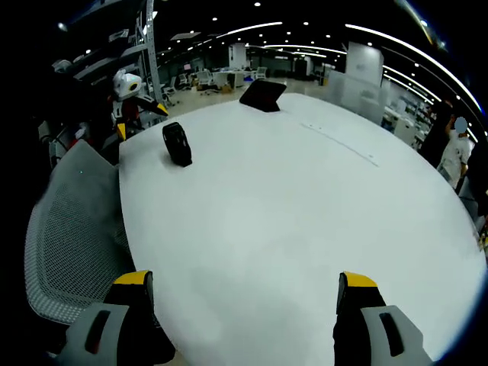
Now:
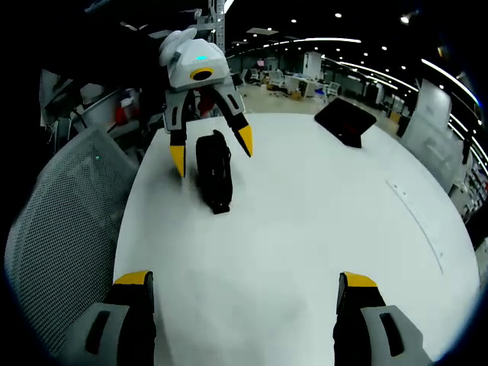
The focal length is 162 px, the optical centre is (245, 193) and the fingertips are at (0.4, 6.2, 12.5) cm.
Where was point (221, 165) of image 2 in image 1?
[181, 138]
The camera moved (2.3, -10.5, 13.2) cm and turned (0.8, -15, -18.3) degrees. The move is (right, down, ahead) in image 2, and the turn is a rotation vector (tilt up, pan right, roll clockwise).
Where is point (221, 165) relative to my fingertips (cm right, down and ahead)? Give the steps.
In image 1: (181, 138)
Lens distortion: too large to triangulate
Depth: about 21.5 cm
Right of the camera = (x - centre x) * depth / focal length = (221 - 245) * 21.5 / 162 = -3.2 cm
Down from the camera = (y - centre y) * depth / focal length = (165 - 193) * 21.5 / 162 = -3.7 cm
From the fingertips = (right, down, depth) - fingertips = (-3.2, -3.7, 21.5) - (0.4, 6.2, 12.5) = (-3.6, -9.9, 9.0) cm
Between the fingers? no
